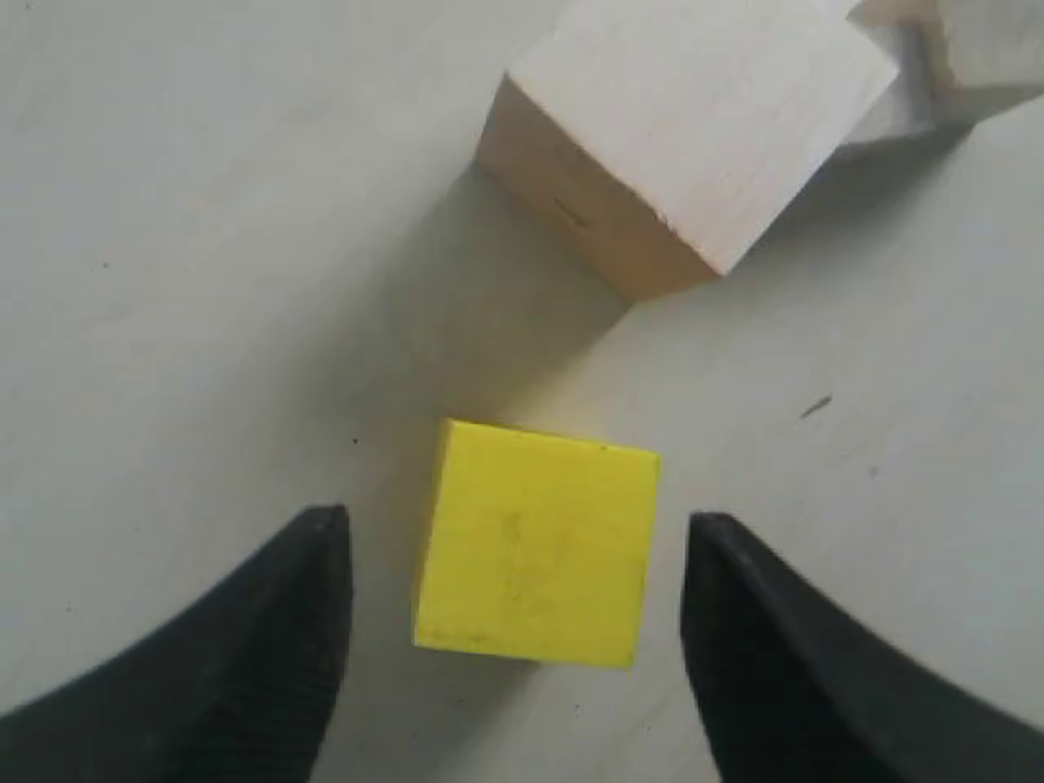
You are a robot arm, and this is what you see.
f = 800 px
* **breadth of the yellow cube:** 5.9 cm
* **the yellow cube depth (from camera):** 21.0 cm
